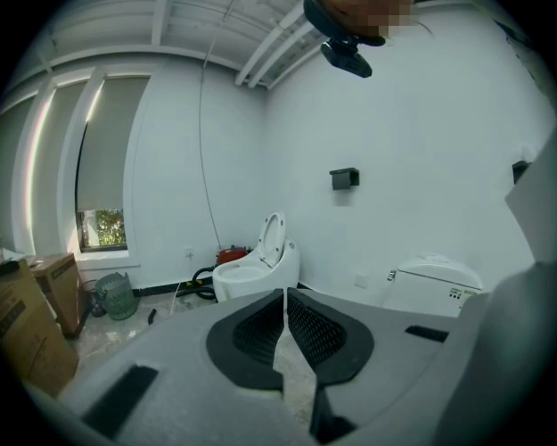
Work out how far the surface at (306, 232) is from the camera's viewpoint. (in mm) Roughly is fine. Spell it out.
one thousand two hundred two millimetres
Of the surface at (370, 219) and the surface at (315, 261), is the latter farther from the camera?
yes
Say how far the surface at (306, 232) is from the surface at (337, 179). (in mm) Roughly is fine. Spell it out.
five hundred forty-eight millimetres
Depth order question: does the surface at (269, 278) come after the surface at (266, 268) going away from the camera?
no
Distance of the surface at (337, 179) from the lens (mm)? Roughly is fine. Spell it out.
eight hundred twenty-four millimetres
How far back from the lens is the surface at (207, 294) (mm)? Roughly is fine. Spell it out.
one thousand one hundred thirty millimetres
